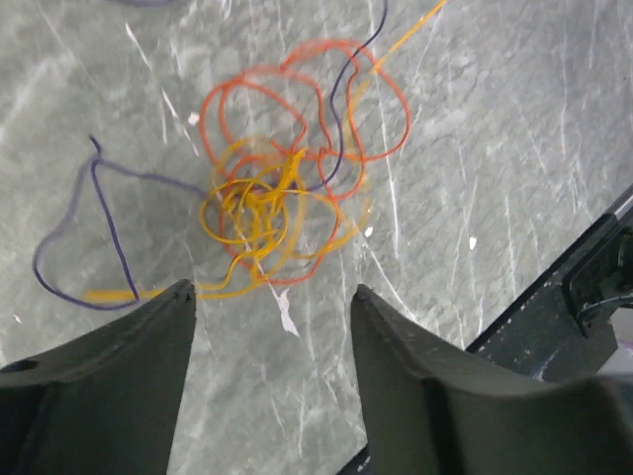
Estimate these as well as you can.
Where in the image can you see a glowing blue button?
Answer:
no glowing blue button in view
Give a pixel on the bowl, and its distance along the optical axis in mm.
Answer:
not in frame
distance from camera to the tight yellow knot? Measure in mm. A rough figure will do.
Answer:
268 millimetres
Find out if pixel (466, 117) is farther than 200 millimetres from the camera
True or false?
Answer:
true
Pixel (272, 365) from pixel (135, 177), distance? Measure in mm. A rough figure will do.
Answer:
143 millimetres
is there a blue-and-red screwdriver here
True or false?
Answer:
false
